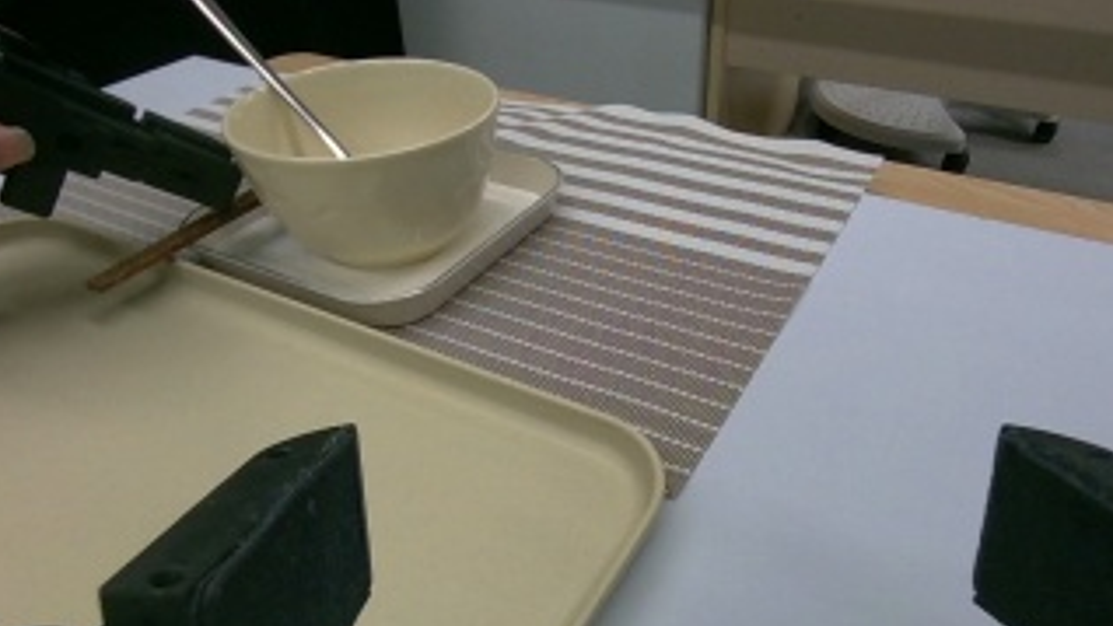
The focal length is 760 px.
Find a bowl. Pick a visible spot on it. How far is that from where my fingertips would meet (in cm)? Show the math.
Where the fingertips would meet: pixel (663, 473), depth ≈ 11.2 cm
Bowl: pixel (376, 208), depth ≈ 31.5 cm
Forward = object depth - fingertip depth = 31.5 - 11.2 = 20.3 cm
Right of the fingertips ≈ -10.3 cm
Down from the fingertips ≈ -9.6 cm
Total distance = √(forward² + right² + down²) = √(20.3² + (-10.3)² + (-9.6)²) = 24.7 cm
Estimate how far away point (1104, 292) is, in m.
0.339
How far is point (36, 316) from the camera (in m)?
0.333
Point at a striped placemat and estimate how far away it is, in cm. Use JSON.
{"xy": [628, 313], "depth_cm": 33.3}
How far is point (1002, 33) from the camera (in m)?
1.201
